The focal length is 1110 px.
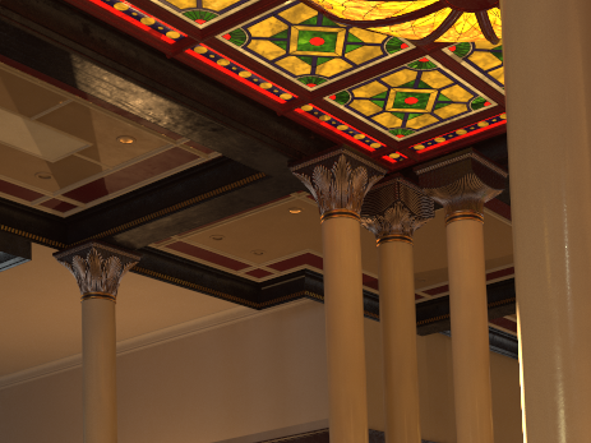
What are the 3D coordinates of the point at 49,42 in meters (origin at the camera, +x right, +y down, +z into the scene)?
(-1.75, -1.20, 9.04)

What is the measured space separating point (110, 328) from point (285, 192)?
2.62 m

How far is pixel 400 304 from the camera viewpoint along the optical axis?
1092 cm

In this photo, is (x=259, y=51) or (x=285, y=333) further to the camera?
(x=285, y=333)

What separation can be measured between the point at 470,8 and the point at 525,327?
4888 millimetres

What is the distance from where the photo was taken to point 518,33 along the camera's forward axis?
3597 mm

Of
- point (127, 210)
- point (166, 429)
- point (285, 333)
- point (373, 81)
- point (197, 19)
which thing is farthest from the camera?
point (166, 429)

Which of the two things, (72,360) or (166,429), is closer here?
(166,429)

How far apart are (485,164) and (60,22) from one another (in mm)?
3881

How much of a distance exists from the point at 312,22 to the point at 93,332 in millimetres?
4795

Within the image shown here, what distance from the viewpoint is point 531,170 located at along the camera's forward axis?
135 inches

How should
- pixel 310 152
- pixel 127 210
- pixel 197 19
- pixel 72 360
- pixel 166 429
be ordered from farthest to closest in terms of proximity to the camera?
pixel 72 360
pixel 166 429
pixel 127 210
pixel 310 152
pixel 197 19

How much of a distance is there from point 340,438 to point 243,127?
2817 mm

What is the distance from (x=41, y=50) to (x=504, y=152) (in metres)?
4.25

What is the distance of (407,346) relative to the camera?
10.8 m

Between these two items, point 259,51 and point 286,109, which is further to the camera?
point 286,109

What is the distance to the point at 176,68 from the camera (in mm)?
9840

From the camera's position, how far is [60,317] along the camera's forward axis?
16.7m

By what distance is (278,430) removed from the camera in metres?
15.3

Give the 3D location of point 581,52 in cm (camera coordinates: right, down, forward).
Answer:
(85, -50, 349)

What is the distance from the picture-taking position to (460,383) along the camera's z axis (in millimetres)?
10130

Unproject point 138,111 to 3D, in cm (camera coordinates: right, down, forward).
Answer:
(-127, -83, 999)

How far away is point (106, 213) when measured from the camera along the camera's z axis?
41.4 feet
